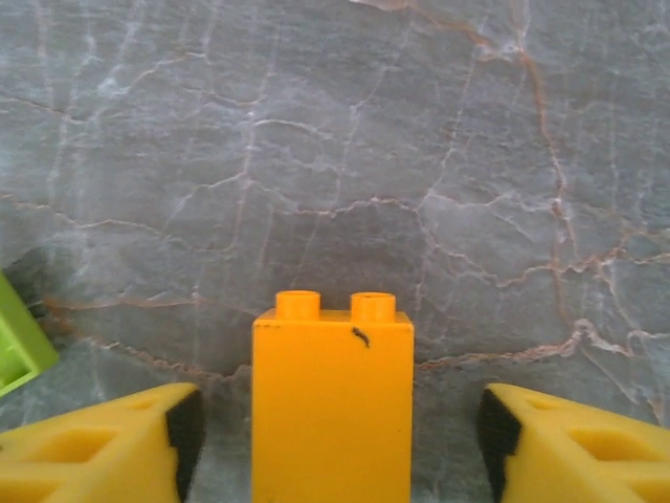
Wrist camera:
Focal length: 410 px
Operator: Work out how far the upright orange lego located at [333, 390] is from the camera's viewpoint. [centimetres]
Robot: Somewhere near 7.9 cm.
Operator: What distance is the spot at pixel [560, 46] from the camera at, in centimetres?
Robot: I'd say 9.1 cm.
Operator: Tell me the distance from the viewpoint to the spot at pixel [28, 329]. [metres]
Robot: I'd say 0.089 m.
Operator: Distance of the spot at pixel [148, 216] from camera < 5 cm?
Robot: No
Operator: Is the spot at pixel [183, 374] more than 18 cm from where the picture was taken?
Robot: No
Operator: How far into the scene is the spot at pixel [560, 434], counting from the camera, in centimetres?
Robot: Depth: 6.7 cm.
